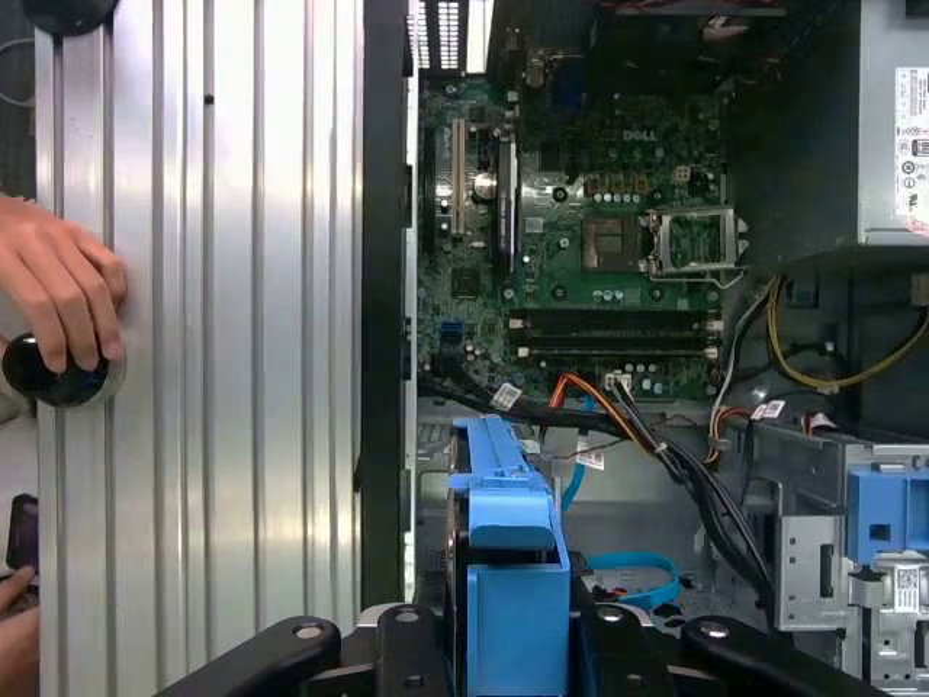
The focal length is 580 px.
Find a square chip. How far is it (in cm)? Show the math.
Pixel: (611, 238)
Opposite edges: (584, 243), (640, 243)
Span in the image = 640 - 584 = 56 px
Actual span ≈ 4.3 cm
Depth = focal length × actual span / span in the image = 580 × 4.3 / 56 = 44.5 cm
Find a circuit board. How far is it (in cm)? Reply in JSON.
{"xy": [595, 174], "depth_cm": 44.0}
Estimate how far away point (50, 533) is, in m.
0.452
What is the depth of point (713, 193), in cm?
43.9
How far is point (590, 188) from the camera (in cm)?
43.3
